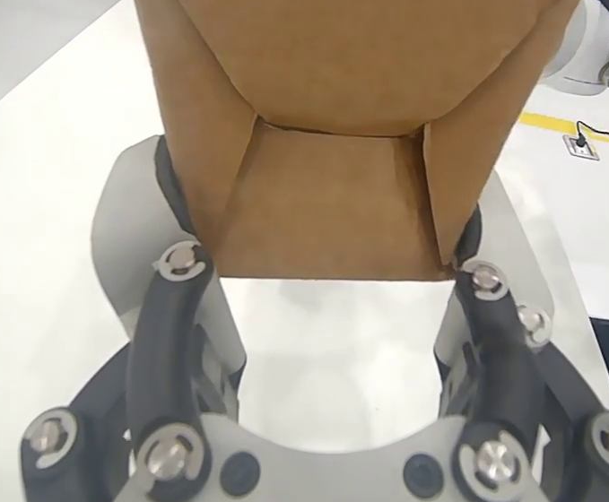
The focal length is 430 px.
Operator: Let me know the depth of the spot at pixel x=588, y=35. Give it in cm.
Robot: 23.9
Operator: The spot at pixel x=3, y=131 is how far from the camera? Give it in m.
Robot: 0.404
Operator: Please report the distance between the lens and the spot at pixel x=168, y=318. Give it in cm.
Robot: 8.5
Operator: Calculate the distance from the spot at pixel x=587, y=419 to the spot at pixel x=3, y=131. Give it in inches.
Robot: 19.3
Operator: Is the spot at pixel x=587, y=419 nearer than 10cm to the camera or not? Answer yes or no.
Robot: yes
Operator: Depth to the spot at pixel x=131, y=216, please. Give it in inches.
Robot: 3.9
